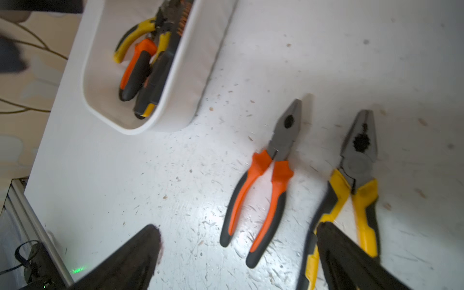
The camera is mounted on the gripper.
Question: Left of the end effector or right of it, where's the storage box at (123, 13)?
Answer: left

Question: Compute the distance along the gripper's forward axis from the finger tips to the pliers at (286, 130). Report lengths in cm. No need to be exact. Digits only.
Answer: 8

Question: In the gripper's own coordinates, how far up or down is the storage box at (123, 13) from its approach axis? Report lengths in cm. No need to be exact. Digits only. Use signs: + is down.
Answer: -14

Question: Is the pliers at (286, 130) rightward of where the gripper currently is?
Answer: yes

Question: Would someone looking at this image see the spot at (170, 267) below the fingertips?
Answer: yes

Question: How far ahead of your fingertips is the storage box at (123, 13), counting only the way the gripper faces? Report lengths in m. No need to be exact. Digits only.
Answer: 0.24

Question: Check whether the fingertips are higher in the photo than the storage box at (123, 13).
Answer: no

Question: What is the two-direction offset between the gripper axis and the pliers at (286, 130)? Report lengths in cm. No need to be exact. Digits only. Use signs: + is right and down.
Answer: [5, -3]

